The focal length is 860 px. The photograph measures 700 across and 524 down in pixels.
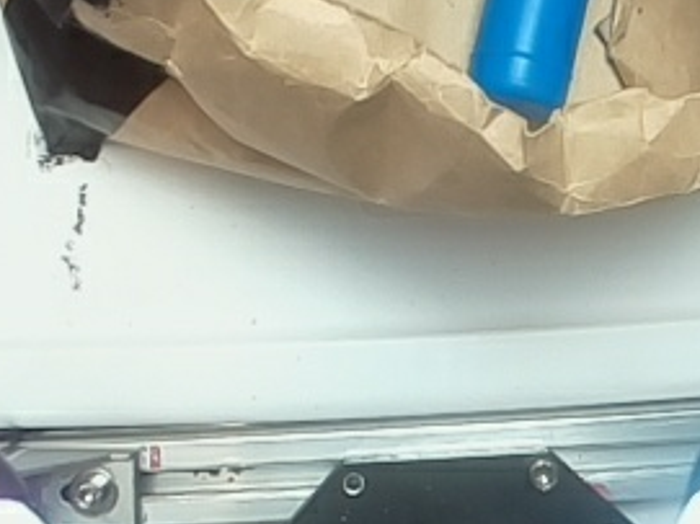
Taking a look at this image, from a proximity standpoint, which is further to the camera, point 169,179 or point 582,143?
point 169,179

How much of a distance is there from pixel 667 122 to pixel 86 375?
0.22m

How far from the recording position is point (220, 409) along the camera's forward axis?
0.31m

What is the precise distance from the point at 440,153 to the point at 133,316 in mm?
161

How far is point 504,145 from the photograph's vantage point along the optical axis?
18.1 centimetres

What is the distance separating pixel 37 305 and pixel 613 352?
8.15 inches

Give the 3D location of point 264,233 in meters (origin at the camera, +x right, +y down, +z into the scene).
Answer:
(-0.030, -0.010, 0.306)

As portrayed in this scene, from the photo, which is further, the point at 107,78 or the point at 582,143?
the point at 107,78

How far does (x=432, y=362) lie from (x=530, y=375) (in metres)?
0.04

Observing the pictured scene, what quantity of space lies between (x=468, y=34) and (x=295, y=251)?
98 millimetres

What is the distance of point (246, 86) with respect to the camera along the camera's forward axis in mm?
192

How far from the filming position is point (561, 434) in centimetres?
30.6

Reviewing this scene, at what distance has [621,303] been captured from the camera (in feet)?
0.99

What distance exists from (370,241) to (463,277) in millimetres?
35

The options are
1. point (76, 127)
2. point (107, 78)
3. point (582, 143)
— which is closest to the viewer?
point (582, 143)

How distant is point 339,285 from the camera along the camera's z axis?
0.30m

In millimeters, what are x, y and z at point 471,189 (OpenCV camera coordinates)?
(28, -17, 197)

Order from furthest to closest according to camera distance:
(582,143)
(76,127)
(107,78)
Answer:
(76,127) → (107,78) → (582,143)

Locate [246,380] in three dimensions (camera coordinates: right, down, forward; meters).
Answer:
(-0.037, 0.042, 0.306)

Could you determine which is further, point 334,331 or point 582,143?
point 334,331

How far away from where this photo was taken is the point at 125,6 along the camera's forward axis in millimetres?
188

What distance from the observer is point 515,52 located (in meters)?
0.27

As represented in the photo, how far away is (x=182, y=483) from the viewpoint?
1.047ft
